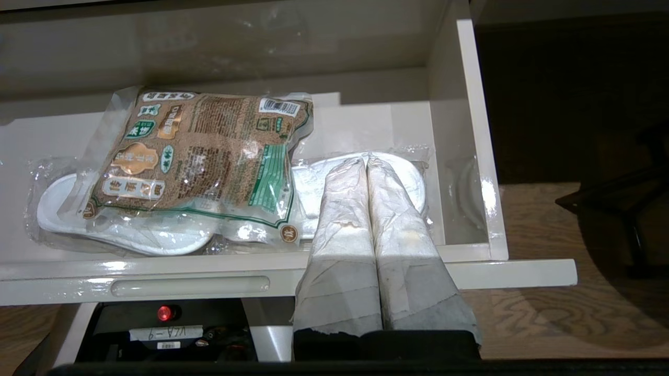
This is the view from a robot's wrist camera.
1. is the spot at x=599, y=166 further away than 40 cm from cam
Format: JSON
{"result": true}
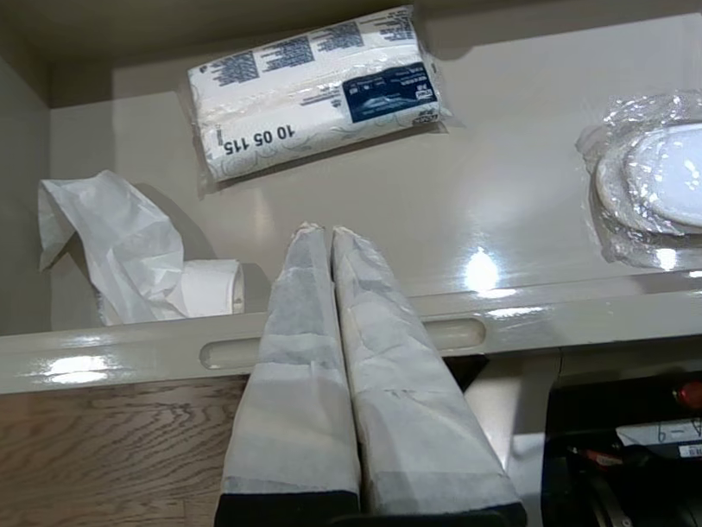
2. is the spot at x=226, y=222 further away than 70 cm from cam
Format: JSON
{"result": false}
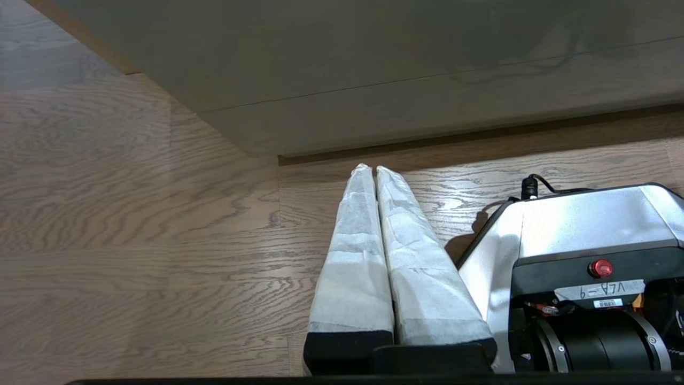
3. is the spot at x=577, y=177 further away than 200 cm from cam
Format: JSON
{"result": false}
